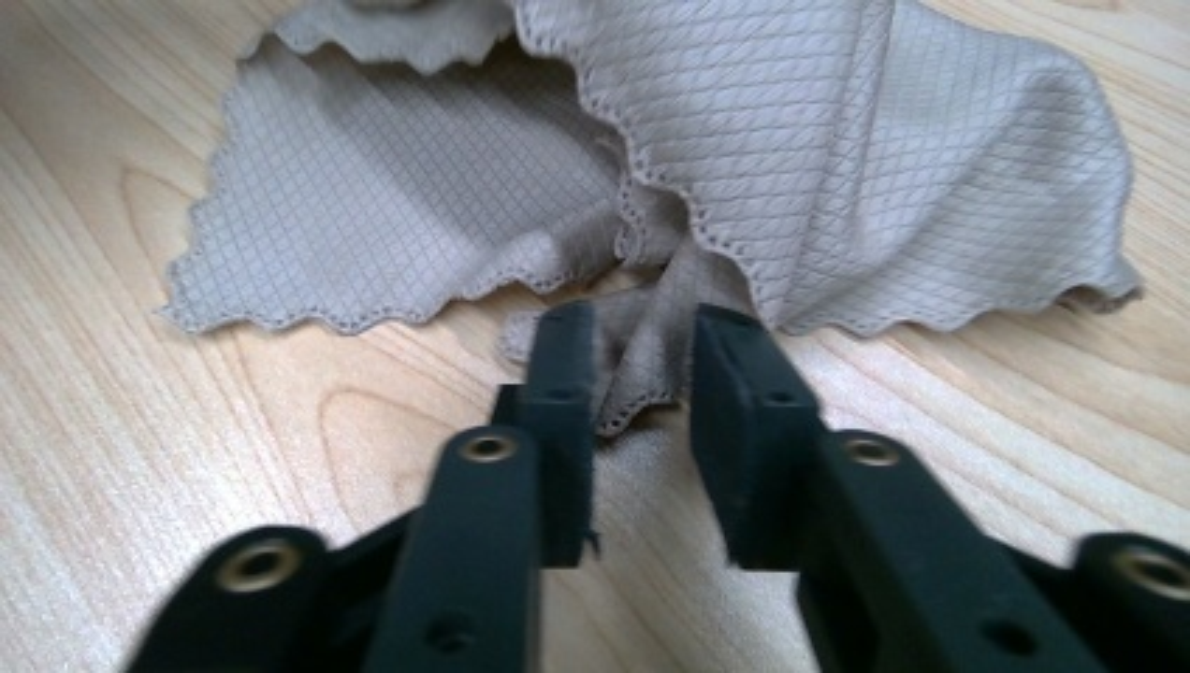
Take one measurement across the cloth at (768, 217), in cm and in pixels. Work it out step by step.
Actual size ≈ 17.7 cm
Endpoints: (195, 217), (1121, 217)
Size in pixels = 1121 - 195 = 926 px
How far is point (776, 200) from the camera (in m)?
0.083
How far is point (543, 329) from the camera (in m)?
0.088
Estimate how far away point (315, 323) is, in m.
0.118
